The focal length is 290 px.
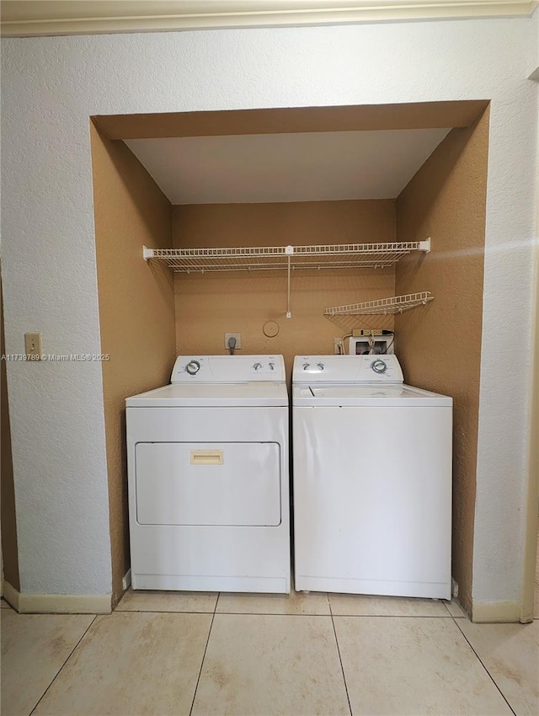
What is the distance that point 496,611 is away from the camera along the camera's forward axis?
116 cm

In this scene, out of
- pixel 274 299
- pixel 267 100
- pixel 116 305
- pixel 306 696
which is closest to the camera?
pixel 306 696

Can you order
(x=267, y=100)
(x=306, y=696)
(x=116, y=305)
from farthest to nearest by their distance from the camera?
(x=116, y=305)
(x=267, y=100)
(x=306, y=696)

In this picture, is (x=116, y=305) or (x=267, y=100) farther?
(x=116, y=305)

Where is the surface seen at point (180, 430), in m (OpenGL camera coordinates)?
(-0.38, -0.31, -1.25)

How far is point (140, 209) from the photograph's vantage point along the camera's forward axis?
5.03 feet

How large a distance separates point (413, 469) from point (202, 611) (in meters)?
1.05

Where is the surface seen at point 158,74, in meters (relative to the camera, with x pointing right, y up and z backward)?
(-0.41, 1.05, -1.09)

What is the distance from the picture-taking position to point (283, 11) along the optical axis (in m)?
1.02

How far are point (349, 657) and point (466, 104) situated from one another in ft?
6.68

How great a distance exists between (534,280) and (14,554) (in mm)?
2373

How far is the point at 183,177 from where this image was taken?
66.5 inches

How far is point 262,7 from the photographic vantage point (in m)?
1.02

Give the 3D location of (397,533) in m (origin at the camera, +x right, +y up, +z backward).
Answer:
(0.53, -0.73, -1.23)

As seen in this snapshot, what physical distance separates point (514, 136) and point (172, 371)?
1.95 meters

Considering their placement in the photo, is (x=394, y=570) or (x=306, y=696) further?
(x=394, y=570)

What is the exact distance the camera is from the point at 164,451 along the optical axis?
1257 millimetres

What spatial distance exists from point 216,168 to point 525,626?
249cm

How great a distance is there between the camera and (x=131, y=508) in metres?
1.27

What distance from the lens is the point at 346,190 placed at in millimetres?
1854

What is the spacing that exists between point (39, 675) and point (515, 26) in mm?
2793

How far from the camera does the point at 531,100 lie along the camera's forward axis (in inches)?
42.1

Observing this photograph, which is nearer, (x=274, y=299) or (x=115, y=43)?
(x=115, y=43)
